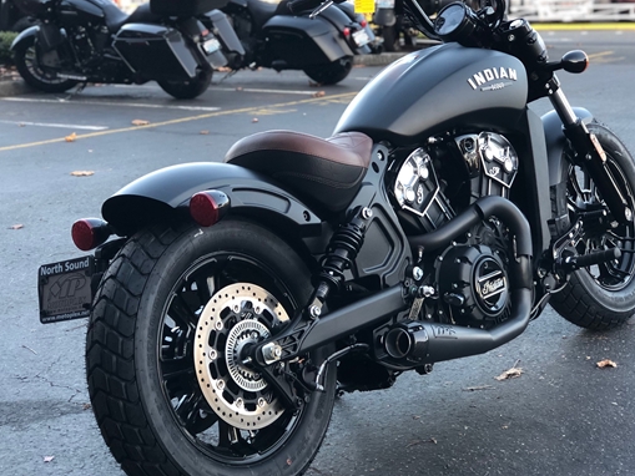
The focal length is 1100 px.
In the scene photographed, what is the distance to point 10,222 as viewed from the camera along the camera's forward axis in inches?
264

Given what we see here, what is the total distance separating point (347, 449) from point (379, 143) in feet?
3.21

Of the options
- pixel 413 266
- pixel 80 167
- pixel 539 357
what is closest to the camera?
pixel 413 266

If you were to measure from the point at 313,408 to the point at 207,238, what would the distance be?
605 millimetres

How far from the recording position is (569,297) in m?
4.35

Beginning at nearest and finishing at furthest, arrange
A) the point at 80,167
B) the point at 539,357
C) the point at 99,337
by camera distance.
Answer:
the point at 99,337 < the point at 539,357 < the point at 80,167

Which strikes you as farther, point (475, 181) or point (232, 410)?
point (475, 181)

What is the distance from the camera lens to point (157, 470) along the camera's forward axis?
9.17 feet

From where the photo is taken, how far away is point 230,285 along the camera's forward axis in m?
3.01

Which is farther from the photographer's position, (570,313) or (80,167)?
(80,167)

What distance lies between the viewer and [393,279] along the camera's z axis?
3348mm

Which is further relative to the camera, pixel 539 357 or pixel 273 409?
pixel 539 357

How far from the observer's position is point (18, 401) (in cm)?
394

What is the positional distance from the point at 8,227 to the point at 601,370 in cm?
384

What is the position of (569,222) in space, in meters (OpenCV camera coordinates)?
(0.97, -0.06, 4.23)

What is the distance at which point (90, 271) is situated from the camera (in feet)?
10.2

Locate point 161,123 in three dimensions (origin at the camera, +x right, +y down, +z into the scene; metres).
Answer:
(-1.55, -1.13, 10.93)

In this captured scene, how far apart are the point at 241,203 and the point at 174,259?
266 mm

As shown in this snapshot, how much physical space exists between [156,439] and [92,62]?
35.4ft

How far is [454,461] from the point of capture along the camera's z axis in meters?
3.41

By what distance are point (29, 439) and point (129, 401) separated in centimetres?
99

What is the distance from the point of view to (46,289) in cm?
322

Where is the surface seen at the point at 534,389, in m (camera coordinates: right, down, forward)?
(0.79, 0.55, 3.99)
